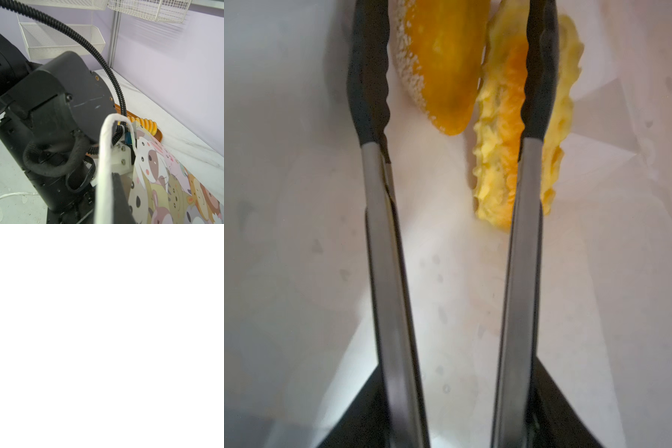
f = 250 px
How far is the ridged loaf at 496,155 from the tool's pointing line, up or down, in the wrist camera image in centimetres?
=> That's 4.8 cm up, gripper frame.
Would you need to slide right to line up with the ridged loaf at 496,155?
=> yep
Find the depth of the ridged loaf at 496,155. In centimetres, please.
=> Approximately 17.2 cm.
